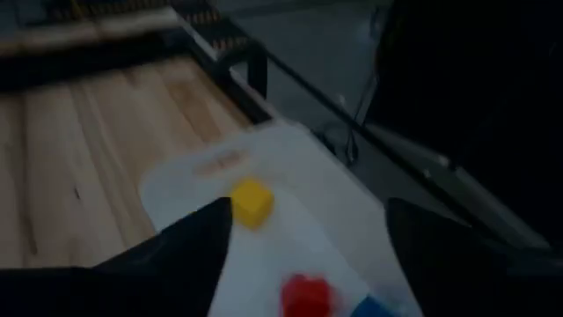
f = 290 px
the yellow cube est. width:
4.0 centimeters.
measured depth of the yellow cube:
25.2 centimeters.
